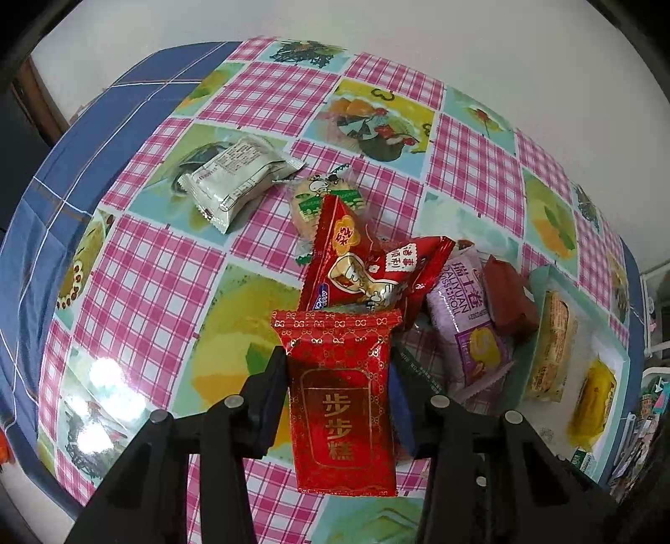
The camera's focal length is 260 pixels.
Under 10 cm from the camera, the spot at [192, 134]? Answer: Nope
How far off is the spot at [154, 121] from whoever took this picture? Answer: ~20.0 cm
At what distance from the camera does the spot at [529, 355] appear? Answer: ~15.6 cm
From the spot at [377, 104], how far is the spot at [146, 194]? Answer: ~25.1 cm
